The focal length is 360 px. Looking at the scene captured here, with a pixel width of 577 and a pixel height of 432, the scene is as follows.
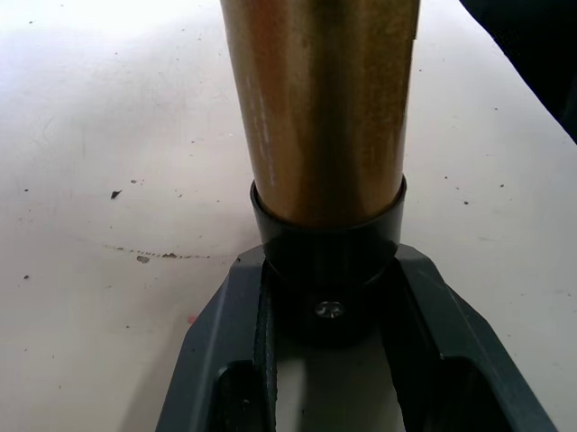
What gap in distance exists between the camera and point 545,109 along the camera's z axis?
161 millimetres

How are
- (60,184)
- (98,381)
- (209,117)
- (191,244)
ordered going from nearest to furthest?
(98,381)
(191,244)
(60,184)
(209,117)

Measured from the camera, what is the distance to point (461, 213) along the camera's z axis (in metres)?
0.120

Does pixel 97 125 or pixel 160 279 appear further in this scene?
pixel 97 125

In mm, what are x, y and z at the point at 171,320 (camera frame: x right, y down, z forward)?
(-32, 28, 95)

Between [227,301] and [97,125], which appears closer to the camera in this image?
[227,301]

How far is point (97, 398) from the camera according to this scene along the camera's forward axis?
83mm

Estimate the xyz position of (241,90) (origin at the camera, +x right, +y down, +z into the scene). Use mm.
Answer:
(-8, -20, 57)

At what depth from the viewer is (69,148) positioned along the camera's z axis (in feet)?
0.511

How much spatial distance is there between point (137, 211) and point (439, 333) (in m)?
0.106

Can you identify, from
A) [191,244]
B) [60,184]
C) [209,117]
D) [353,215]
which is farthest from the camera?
[209,117]

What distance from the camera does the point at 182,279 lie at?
0.105 metres

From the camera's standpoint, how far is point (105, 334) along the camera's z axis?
0.307ft

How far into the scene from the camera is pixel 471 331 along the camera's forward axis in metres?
0.061

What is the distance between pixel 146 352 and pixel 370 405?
0.184ft

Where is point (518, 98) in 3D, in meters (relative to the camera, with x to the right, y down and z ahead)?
(0.110, -0.058, 0.169)

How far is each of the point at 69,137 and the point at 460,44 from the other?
0.221 meters

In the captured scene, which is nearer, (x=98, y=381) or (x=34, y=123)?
(x=98, y=381)

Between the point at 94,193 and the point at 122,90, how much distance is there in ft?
0.274

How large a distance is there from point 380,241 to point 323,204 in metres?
0.016

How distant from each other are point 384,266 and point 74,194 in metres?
0.122

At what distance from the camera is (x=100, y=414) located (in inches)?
3.16

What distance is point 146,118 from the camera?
0.169 meters
